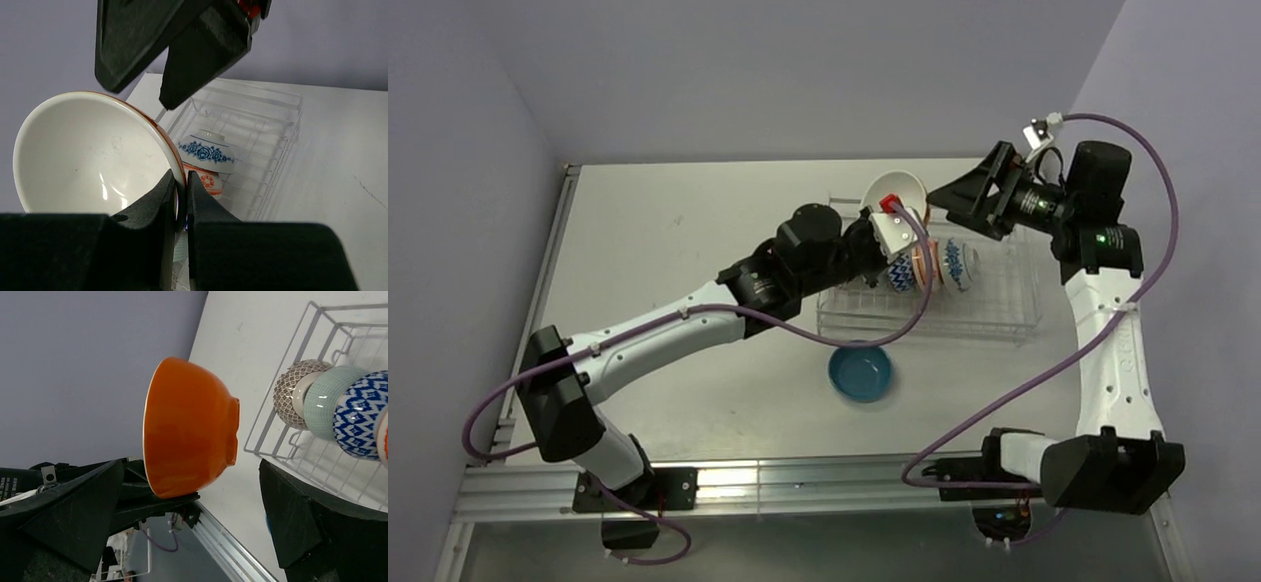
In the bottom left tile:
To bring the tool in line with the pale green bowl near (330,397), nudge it right.
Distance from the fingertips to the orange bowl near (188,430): 0.9 in.
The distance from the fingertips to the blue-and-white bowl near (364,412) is 9.1 in.
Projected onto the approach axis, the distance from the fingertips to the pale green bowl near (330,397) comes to 6.0 in.
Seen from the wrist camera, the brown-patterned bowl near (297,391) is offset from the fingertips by 5.9 in to the right.
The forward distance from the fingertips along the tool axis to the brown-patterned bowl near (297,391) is 7.6 in.
